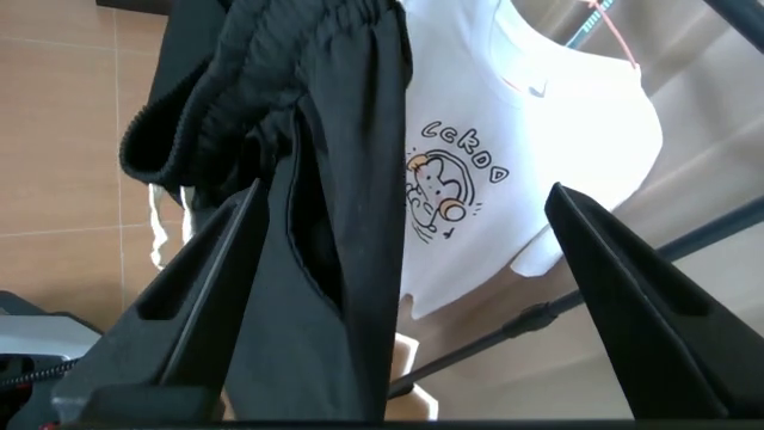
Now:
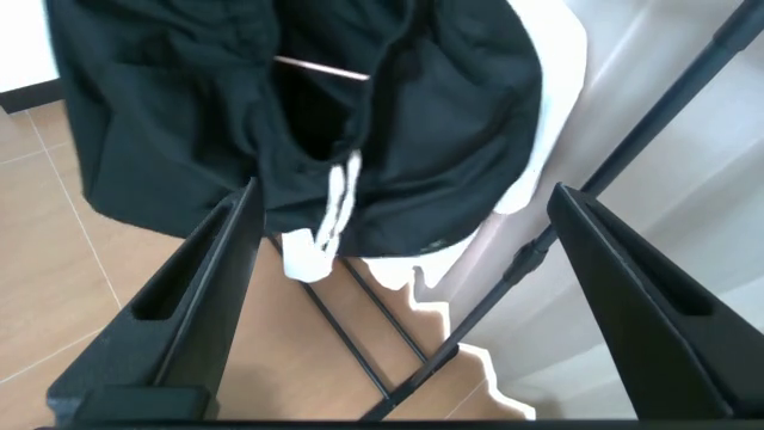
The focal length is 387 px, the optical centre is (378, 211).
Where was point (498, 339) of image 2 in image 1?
[452, 397]
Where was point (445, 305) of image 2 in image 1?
[415, 344]
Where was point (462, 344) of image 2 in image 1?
[417, 386]
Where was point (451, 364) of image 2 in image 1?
[401, 401]
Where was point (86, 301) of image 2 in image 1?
[92, 198]
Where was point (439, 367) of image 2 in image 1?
[392, 397]
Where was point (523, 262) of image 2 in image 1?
[529, 319]
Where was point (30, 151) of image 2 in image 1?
[102, 45]
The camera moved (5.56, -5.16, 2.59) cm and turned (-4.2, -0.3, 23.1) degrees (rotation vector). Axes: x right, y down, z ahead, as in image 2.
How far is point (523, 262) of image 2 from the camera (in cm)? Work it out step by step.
Match in image 1: (529, 319)
Lens distortion: small
With the camera's turn undone = (529, 319) rotated by (4.2, 0.3, -23.1) degrees = (554, 223)
Disparity in y = 223 - 262 = -39 px
Pixels from centre = 223 - 211 = 12 px
Depth = (focal length * move down - pixels from centre * move ahead) / disparity = (387 * (-5.16) - 12 * 2.59) / (-39) = (-1996.92 - 31.08) / (-39) = -2028 / (-39) = 52.0 cm
